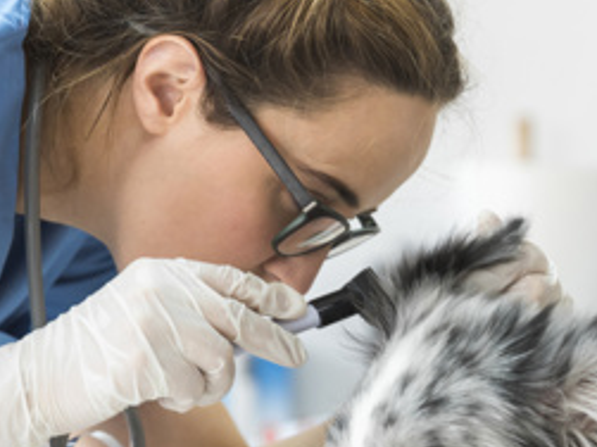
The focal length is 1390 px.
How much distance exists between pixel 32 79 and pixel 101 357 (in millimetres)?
444

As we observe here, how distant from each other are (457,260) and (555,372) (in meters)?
0.26

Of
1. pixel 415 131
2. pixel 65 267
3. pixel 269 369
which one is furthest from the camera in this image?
pixel 269 369

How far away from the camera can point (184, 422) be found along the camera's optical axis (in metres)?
2.00

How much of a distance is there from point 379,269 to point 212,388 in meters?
0.27

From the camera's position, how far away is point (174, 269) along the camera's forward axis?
143 cm

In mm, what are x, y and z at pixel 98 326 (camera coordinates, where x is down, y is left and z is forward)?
(106, 204, 1417)

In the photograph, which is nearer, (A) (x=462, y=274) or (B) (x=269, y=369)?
(A) (x=462, y=274)

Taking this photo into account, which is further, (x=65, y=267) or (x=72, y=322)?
(x=65, y=267)

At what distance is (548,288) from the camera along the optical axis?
159 centimetres

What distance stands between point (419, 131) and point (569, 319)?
33 cm

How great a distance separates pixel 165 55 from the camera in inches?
62.5

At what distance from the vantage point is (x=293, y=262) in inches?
65.4

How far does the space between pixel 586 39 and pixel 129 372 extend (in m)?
2.93

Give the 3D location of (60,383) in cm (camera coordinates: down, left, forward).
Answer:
(16, 24, 142)

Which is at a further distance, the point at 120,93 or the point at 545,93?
the point at 545,93

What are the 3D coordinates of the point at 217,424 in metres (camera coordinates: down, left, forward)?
(0.30, 0.12, 2.06)

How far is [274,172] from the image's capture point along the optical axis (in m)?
1.57

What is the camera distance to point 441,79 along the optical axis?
1.66 m

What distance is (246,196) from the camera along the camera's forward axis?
1.59m

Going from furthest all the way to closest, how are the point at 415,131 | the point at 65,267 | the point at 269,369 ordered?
the point at 269,369 → the point at 65,267 → the point at 415,131

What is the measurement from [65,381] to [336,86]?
0.45 m

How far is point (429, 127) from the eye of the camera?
1.67 meters
